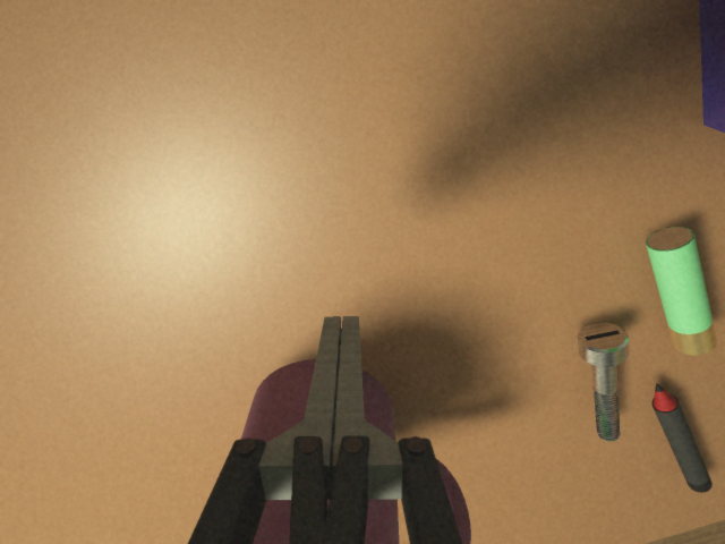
1. Could you estimate how much farther the spot at pixel 0,474 is from the camera than the bolt at 604,357? Tell me briefly.
Something like 9.2 centimeters.
2. Could you estimate how far the marker at 681,440 is from the camera? Answer in a sentence.
It's 26.6 centimeters away.
3. how far between the marker at 681,440 and the bolt at 604,357
Answer in a sentence.
I get 9.2 centimeters.
4. camera to the battery at 682,289 distance pls
Tell me briefly.
Looks like 21.1 centimeters.
